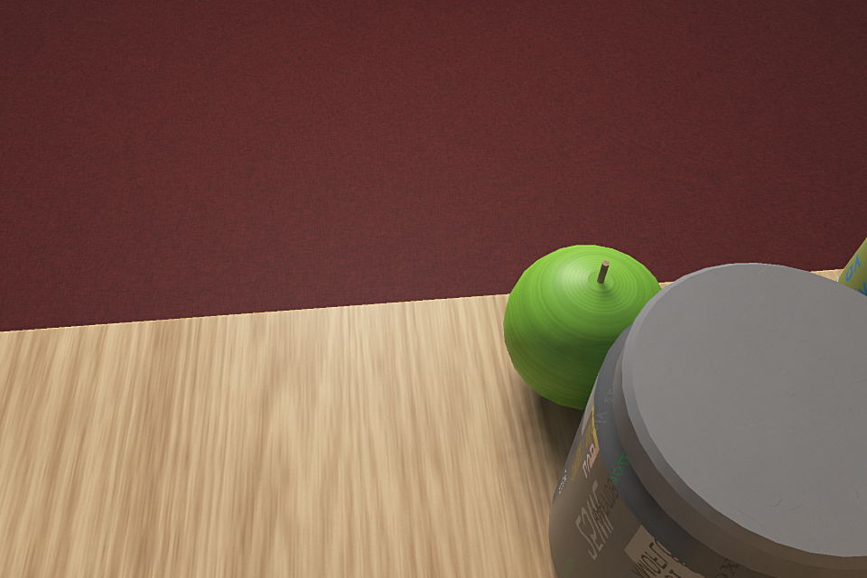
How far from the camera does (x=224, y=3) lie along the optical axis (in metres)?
1.793

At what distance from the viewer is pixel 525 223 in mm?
1366

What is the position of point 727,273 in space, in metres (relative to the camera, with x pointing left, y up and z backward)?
(-0.077, 0.004, -0.191)

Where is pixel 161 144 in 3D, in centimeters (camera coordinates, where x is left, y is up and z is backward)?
(55.6, 29.6, -149.1)

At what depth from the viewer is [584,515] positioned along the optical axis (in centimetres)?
20.6

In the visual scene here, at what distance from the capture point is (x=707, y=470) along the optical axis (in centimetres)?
15.9

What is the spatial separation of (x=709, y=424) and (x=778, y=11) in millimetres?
1931

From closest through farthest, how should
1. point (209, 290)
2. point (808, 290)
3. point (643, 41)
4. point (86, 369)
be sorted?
point (808, 290)
point (86, 369)
point (209, 290)
point (643, 41)

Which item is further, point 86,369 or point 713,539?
point 86,369

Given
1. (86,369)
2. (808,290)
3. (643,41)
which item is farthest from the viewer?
(643,41)

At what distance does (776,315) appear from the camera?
183 mm

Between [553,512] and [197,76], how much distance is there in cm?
158.1

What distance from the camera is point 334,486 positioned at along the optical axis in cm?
27.6

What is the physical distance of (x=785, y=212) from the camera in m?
1.386

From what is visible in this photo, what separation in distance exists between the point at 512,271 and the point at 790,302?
3.654 feet

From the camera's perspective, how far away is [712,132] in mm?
1520

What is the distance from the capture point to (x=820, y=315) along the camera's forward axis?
0.183 meters

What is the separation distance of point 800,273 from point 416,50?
159.5 cm

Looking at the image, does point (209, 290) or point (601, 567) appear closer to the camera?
point (601, 567)

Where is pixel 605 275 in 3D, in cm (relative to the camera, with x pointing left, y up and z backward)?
(-6.0, 0.5, -25.7)

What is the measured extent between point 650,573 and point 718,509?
0.125ft

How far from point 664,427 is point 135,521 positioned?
19.9 centimetres
